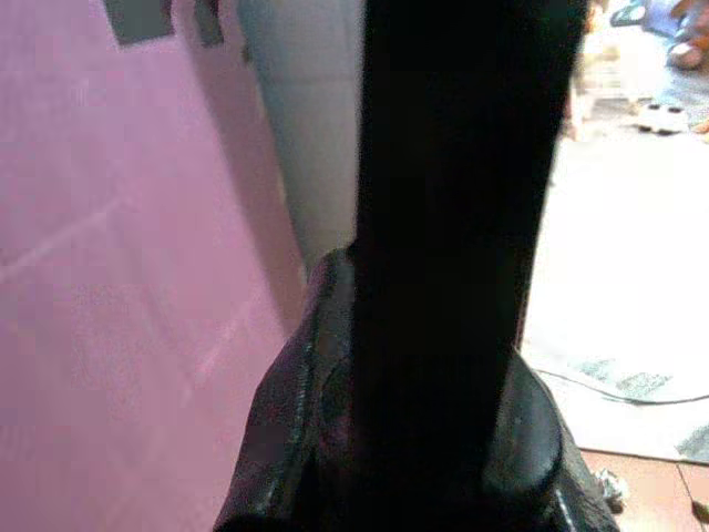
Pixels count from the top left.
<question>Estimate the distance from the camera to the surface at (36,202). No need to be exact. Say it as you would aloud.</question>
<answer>two hundred thirty-five millimetres</answer>
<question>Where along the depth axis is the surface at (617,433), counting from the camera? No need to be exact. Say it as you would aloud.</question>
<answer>nine hundred three millimetres</answer>
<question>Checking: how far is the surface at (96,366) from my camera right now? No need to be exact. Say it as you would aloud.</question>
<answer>two hundred sixty-nine millimetres</answer>
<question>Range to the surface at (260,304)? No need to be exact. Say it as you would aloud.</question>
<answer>four hundred sixty-six millimetres</answer>
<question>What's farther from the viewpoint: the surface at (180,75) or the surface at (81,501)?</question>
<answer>the surface at (180,75)</answer>
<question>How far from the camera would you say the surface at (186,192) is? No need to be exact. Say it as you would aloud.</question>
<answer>three hundred fifty-one millimetres</answer>
